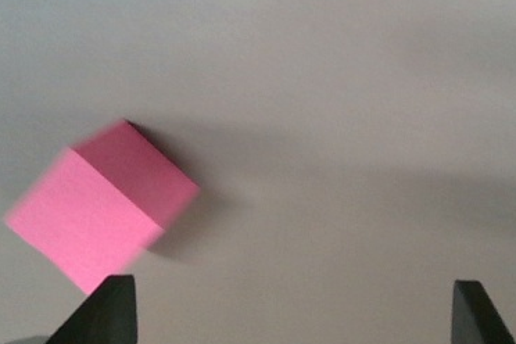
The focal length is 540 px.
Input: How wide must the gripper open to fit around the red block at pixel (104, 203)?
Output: Looks like 8.1 cm.
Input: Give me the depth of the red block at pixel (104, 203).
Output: Depth: 27.0 cm.
